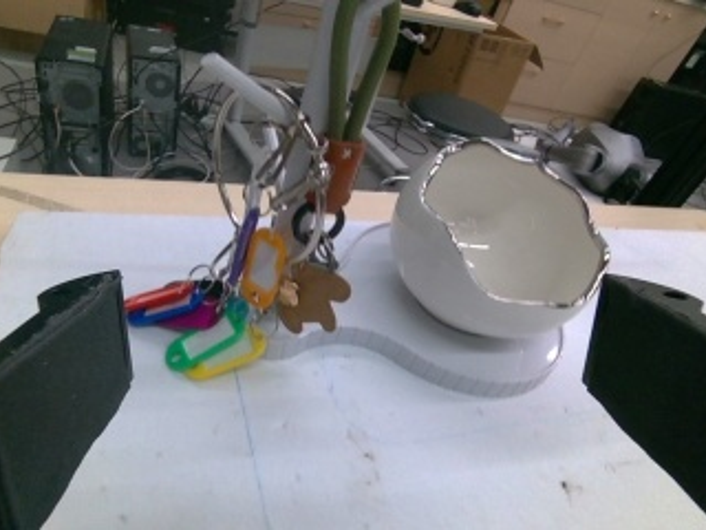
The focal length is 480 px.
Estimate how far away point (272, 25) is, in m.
1.770
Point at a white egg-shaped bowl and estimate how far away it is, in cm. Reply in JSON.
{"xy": [501, 237], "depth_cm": 36.5}
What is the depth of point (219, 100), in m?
2.080
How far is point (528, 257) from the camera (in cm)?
35.2
